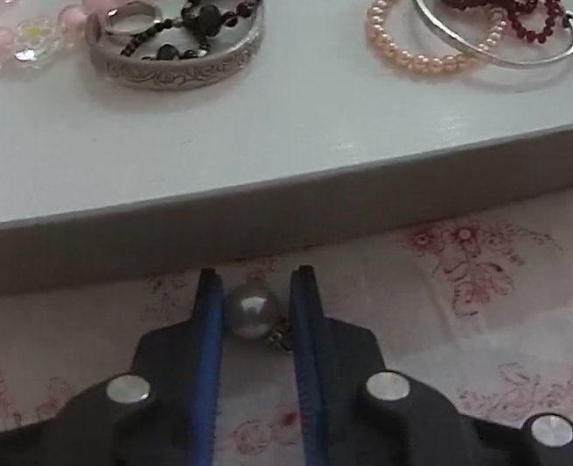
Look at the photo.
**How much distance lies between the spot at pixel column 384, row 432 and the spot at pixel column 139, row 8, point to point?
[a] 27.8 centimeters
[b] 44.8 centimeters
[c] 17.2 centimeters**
c

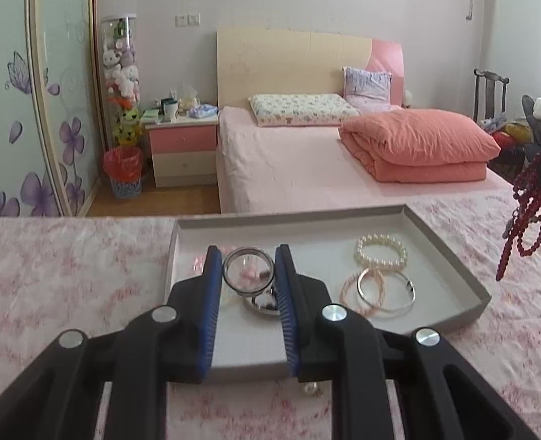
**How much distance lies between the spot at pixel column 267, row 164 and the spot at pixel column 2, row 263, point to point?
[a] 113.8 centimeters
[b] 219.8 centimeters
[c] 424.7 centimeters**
a

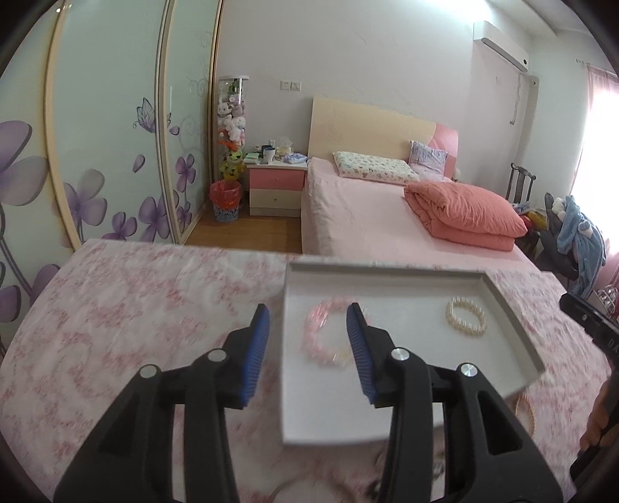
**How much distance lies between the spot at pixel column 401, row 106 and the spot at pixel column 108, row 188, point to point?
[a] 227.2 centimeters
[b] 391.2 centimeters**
a

